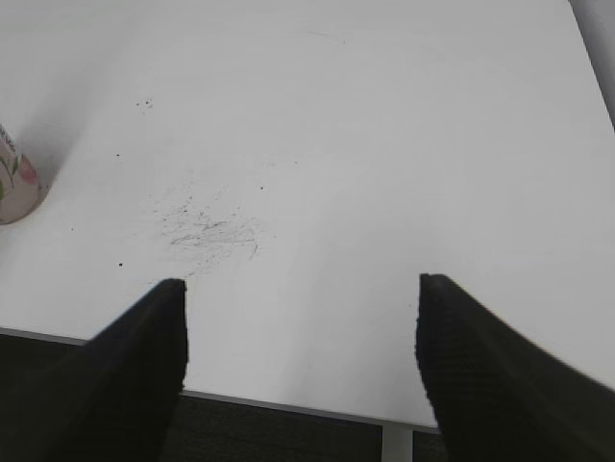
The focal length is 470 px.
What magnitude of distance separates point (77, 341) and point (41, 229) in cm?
11.4

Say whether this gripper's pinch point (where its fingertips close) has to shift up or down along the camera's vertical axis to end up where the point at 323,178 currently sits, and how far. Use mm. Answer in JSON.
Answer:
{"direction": "up", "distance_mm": 58}

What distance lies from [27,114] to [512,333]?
1.766 ft

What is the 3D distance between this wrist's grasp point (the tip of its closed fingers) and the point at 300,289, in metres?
0.264

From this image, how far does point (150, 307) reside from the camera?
99 millimetres

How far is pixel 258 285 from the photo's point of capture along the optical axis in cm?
38.3

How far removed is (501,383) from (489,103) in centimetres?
48.6

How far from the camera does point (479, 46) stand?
56.5 cm

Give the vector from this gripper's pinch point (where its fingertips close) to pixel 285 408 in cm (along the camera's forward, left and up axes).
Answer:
(21.4, 1.6, -11.3)

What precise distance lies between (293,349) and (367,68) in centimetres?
33.6

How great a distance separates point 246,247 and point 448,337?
317 millimetres

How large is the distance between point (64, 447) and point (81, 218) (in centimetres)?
39.8

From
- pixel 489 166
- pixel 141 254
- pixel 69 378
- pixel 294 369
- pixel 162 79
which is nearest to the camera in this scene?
pixel 69 378

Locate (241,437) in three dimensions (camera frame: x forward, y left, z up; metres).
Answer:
(1.091, 0.156, -0.515)

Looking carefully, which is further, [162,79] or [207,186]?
[162,79]

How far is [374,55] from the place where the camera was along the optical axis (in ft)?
1.824

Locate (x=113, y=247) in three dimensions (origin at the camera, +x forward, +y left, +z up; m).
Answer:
(0.402, 0.166, -0.029)

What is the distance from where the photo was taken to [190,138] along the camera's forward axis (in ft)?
1.570

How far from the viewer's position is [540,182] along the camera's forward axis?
0.447m

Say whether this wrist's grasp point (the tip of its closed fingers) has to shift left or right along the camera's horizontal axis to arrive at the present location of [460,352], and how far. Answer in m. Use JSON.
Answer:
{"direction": "right", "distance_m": 0.031}

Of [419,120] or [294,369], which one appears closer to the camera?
[294,369]

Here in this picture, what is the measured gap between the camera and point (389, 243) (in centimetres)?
40.7

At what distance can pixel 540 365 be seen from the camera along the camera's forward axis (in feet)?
0.258

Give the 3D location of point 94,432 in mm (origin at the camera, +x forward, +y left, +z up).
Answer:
(69, 31, -32)

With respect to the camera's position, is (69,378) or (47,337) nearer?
(69,378)

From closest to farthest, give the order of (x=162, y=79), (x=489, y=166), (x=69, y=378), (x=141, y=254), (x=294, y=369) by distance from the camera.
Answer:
(x=69, y=378) < (x=294, y=369) < (x=141, y=254) < (x=489, y=166) < (x=162, y=79)

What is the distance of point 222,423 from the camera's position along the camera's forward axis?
1.109 metres
